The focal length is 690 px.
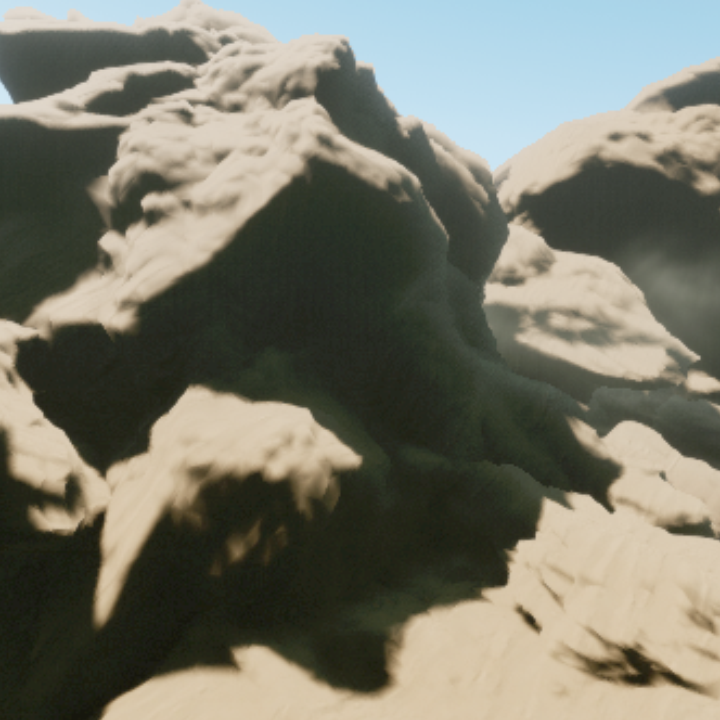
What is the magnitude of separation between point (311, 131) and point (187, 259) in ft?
42.5

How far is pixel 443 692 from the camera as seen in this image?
25.5 metres

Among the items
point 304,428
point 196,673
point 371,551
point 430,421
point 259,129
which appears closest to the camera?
point 196,673

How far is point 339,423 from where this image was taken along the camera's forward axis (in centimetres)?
3504

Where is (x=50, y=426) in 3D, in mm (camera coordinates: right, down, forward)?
(-13160, 2736, 29930)

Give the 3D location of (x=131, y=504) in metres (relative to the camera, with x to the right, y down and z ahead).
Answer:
(-9.26, 5.77, 28.59)

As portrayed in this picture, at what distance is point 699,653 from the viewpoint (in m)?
26.4

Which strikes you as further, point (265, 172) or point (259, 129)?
point (259, 129)

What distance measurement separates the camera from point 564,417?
5417 cm

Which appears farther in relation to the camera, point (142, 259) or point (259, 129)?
point (259, 129)

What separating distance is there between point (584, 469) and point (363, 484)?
26811 mm

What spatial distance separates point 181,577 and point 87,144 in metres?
30.3

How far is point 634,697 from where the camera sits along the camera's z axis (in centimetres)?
2519

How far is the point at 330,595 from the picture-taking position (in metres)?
29.0

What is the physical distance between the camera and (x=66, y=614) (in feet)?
87.3

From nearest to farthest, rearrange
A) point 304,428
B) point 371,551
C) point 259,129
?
point 304,428 → point 371,551 → point 259,129

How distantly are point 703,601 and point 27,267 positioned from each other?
120 ft

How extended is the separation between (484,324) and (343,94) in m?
24.8

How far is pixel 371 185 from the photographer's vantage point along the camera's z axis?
43.1 m

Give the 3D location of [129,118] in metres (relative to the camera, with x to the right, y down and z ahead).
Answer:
(-15.74, -16.63, 46.76)

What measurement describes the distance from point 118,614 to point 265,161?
26.8 m

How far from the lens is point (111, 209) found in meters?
41.1

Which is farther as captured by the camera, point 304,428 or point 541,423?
point 541,423
